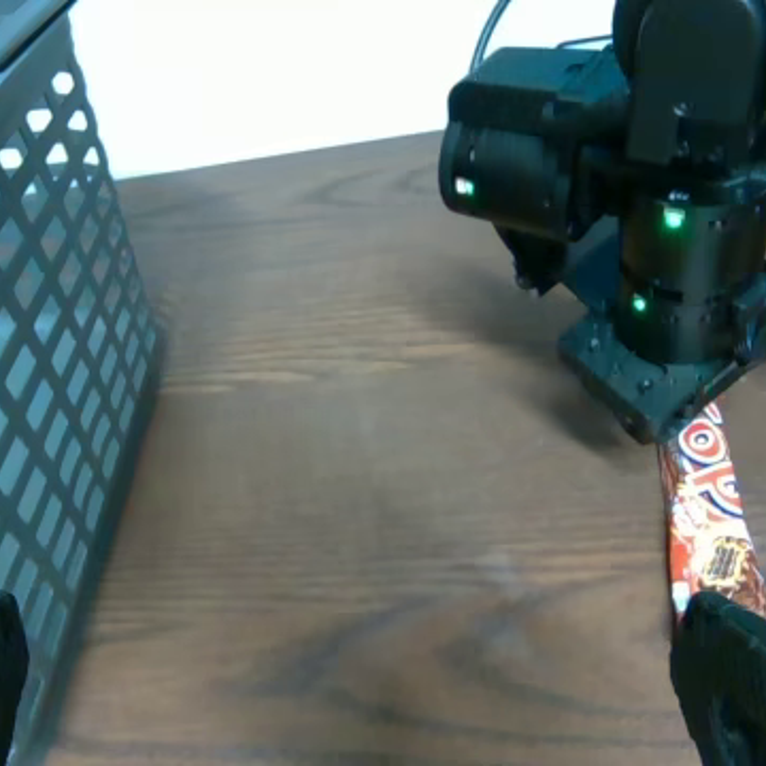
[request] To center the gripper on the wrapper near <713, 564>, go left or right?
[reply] That's right.
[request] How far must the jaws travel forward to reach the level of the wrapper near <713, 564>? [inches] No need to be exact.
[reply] 8 inches from the fingertips.
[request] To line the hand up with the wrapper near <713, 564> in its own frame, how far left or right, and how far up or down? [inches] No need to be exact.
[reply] The gripper should go 7 inches to the right and 7 inches down.
